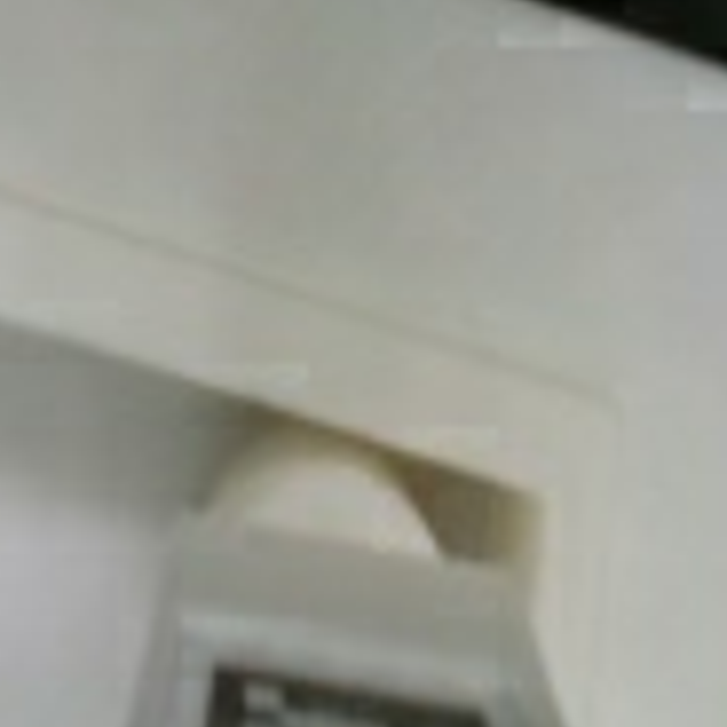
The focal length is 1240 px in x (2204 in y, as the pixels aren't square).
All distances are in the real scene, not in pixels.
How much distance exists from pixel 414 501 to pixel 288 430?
15 mm

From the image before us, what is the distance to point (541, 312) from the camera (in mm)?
123

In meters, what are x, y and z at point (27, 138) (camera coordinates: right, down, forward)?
(-0.032, -0.012, 0.116)

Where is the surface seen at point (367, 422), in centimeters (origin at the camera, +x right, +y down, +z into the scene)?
(0.0, 0.3, 12.2)

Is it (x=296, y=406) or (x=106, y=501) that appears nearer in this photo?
(x=296, y=406)

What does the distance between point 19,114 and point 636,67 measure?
0.195 ft

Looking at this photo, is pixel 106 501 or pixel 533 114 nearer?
pixel 533 114

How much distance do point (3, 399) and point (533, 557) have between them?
0.06 meters

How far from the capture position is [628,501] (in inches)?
4.94

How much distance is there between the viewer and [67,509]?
0.475ft

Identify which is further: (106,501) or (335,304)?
(106,501)

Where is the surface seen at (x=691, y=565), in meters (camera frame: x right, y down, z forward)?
(0.033, 0.011, 0.127)

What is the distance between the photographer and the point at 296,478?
0.13 meters

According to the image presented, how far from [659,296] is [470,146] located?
0.068ft

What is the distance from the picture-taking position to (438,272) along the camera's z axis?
12.2cm

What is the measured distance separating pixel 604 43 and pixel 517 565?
3.1 centimetres

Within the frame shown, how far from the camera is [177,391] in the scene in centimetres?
14.5

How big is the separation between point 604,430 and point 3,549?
6.9cm

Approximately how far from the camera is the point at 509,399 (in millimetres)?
123

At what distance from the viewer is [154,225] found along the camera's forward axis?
11.8 cm

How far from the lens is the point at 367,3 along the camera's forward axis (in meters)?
0.12
